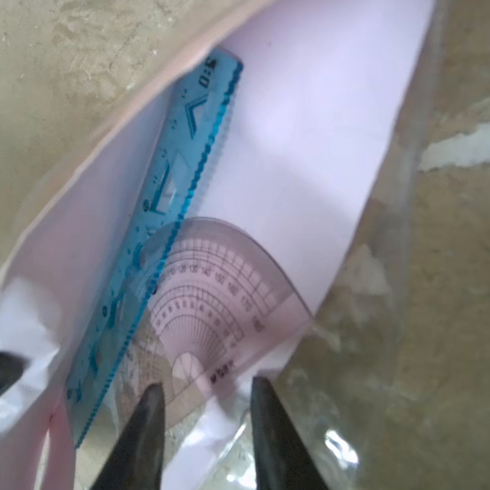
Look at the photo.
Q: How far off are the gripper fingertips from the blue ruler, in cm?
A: 7.2 centimeters.
